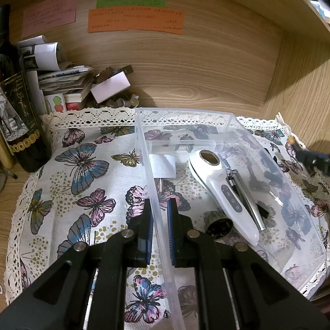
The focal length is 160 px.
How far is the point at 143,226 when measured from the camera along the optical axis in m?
0.085

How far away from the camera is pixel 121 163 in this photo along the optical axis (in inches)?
8.85

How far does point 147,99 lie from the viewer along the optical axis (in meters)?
0.358

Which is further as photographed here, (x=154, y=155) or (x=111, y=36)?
(x=111, y=36)

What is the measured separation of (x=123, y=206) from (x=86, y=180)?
69mm

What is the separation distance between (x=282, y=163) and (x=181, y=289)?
1.065ft

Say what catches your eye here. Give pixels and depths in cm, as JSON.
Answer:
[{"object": "bin", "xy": [229, 152], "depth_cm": 27.2}]

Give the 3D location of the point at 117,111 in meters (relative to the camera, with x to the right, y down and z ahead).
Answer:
(-0.084, -0.096, 0.257)

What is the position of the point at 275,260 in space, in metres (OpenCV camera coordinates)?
(0.144, 0.124, 0.135)

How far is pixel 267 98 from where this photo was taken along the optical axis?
39.6 centimetres

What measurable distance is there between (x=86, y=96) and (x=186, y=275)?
31.7 cm

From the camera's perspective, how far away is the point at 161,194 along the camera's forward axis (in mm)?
197

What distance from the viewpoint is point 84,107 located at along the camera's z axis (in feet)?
0.803

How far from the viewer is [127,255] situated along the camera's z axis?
66 mm

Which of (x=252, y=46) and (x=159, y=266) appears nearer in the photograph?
(x=159, y=266)

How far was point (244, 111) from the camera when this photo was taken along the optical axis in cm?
43.3

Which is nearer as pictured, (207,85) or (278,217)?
(278,217)

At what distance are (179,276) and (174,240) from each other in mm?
89
